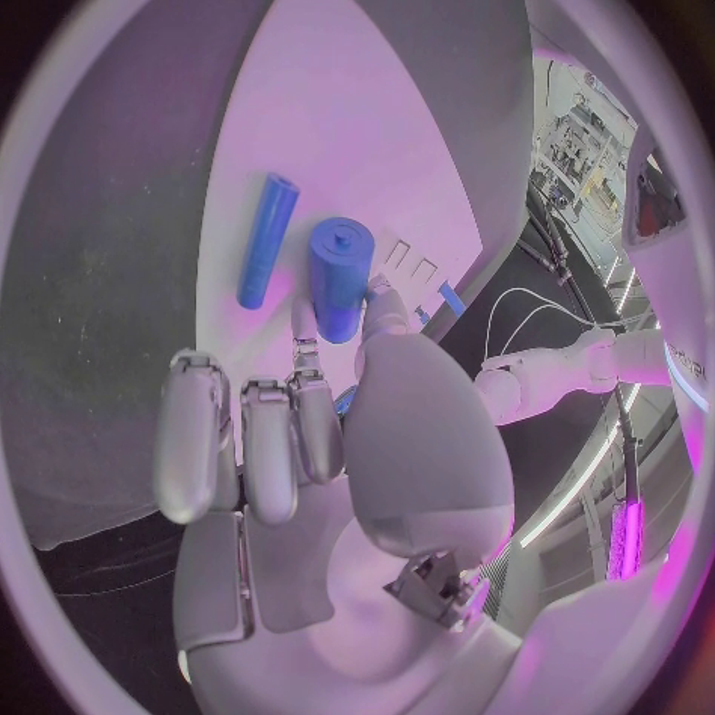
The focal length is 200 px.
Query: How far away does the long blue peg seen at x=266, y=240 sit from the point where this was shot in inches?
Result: 2.8 inches
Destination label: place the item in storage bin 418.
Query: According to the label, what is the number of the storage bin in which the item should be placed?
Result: The item should be placed in storage bin 418.
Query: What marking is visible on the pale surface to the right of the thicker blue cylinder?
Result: Two small rectangular outlines
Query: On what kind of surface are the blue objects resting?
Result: They are resting on a smooth, pale surface with a pinkish-purple tint.
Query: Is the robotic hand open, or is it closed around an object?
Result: The hand is partly closed, with its thumb and a finger around the thicker blue cylinder.
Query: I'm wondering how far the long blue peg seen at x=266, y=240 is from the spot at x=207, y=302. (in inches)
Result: 1.7 inches
